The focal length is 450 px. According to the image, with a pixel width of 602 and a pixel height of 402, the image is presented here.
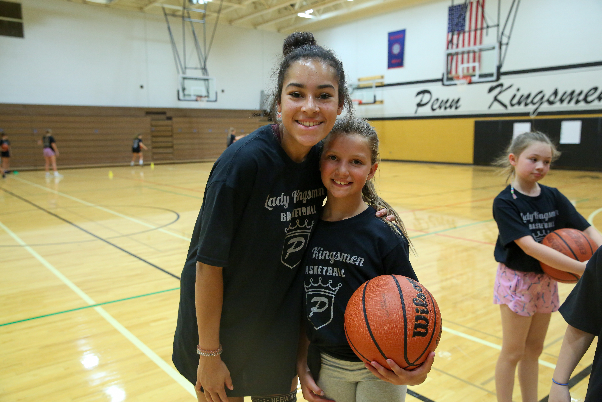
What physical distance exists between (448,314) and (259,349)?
2.48 m

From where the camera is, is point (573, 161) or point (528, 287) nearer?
point (528, 287)

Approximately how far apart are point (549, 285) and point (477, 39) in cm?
1592

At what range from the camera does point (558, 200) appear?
2.26m

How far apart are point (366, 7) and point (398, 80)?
10.9ft

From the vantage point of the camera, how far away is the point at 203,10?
744 inches

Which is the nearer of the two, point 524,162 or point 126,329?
point 524,162

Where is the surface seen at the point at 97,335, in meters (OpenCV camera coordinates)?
(-1.47, 0.97, 3.22)

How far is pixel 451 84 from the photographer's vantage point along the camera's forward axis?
52.1 ft

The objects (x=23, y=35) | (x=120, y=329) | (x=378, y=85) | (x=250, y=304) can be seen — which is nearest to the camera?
(x=250, y=304)

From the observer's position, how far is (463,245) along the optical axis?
18.2ft

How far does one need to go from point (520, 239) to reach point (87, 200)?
9274 mm

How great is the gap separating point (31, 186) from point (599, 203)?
1338 cm

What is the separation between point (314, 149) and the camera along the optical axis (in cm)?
154

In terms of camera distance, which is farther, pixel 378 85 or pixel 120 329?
pixel 378 85

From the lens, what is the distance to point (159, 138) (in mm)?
19875

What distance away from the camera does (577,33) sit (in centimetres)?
1375

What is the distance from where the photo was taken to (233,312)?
1.37m

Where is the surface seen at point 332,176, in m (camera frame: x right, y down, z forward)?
(0.11, -0.08, 1.48)

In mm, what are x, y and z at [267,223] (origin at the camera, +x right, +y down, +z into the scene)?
(-102, 68, 1340)

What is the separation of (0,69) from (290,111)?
18494mm

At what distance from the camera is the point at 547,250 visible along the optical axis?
2002 mm

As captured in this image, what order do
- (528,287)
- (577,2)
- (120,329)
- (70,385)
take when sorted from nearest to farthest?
(528,287) → (70,385) → (120,329) → (577,2)
